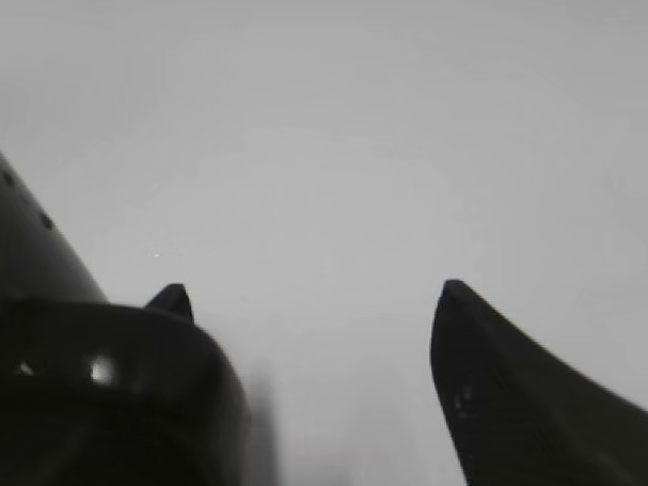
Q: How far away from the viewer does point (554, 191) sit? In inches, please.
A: ~7.3 in
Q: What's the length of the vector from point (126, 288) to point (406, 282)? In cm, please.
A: ~8.6 cm
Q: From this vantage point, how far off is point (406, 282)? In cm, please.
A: ~16.1 cm
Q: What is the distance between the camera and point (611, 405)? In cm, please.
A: ~7.6 cm
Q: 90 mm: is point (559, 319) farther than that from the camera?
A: yes
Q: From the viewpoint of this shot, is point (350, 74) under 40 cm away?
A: yes
